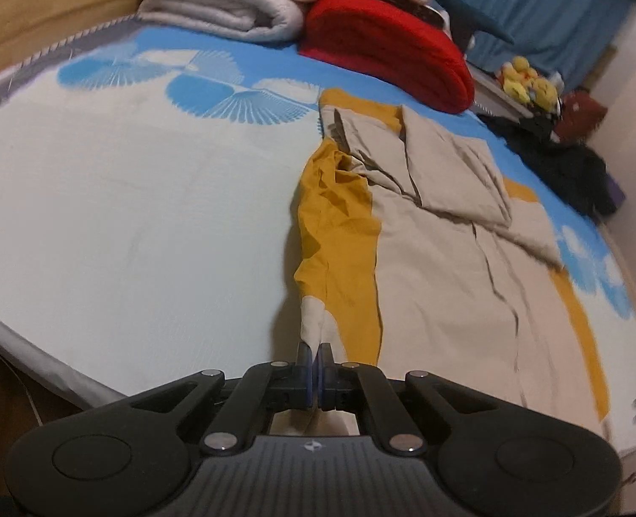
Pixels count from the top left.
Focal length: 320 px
Between the surface at (558, 261) and the bed sheet at (133, 226), what's the distance (centimeters)? -> 71.8 centimetres
I'm trying to figure out how much farther back the red cushion at (391, 53) is than the bed sheet at (133, 226). Any idea (centimeters)? -> 49.9 centimetres
Hey, which is nearer the camera, the surface at (239, 391) or the surface at (173, 345)? -> the surface at (239, 391)
Quick one: depth of the surface at (327, 395) (centimeters)? -> 10.1 centimetres
What's the distance to the surface at (558, 261) from the camera position (centimeters)? -> 51.2 centimetres
For this image, determine the depth of the surface at (235, 16). [centimeters] -> 70.2 centimetres
